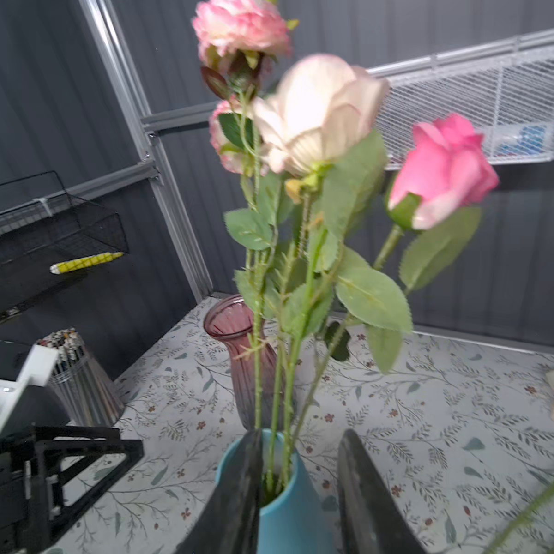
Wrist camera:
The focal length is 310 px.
### how far is the blue vase in front of gripper along the direction its pointing
A rough figure will do. Use a full sentence.
The forward distance from the fingertips along the tool axis to the blue vase is 74 millimeters.

### Along the gripper's forward direction, how far do the fingertips have left to the coral-pink bloom at <448, 174>? A rough figure will do. Use a full sentence.
The gripper's remaining advance to be level with the coral-pink bloom at <448, 174> is 103 millimeters.

### From the wrist cam's point of view, where is the coral-pink bloom at <448, 174> relative to the gripper's aim, horizontally and vertically? A rough figure will do. Use a full sentence.
In the wrist camera view, aligning the jaws with the coral-pink bloom at <448, 174> takes a move of 74 millimeters right and 58 millimeters up.

